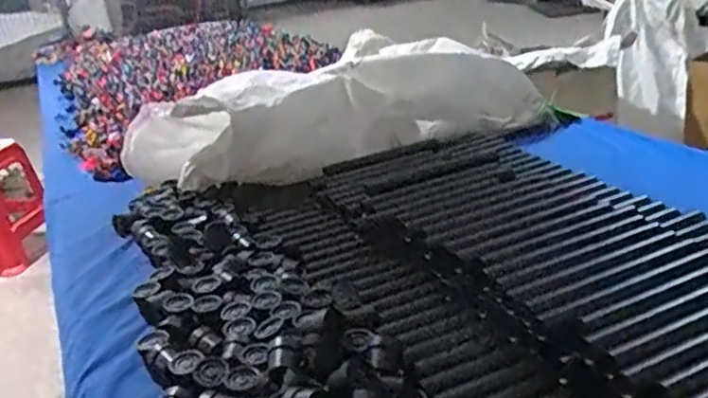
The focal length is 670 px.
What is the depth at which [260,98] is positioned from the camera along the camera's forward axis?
3.724ft

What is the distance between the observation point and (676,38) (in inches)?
95.01

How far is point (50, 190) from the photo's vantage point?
138.0 centimetres

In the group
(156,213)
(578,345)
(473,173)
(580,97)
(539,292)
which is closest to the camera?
(578,345)

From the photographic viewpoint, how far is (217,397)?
632mm

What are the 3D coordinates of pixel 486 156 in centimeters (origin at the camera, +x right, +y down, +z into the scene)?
(21.4, -6.8, 108.2)

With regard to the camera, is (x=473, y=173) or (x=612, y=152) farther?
(x=612, y=152)

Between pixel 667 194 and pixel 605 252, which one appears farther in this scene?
pixel 667 194

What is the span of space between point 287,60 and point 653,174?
4.462ft

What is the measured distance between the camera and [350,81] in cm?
122.6

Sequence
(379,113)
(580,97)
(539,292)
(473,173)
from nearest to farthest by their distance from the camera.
(539,292) → (473,173) → (379,113) → (580,97)

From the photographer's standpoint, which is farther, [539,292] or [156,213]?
[156,213]

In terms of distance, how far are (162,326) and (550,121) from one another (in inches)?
34.94

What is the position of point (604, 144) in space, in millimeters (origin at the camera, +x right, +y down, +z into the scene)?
(456, -99, 1214)

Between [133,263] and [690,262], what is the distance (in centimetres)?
72.3

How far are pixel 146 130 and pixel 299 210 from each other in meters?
0.386

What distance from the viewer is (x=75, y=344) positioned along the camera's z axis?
0.824 meters

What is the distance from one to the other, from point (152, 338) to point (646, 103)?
2.191 m

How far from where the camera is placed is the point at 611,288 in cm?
66.2

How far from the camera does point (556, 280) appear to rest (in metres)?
0.687

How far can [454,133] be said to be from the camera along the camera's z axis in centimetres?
129.1

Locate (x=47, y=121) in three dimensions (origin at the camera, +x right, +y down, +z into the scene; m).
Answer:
(-0.888, -0.224, 1.935)

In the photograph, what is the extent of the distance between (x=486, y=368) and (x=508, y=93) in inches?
30.94
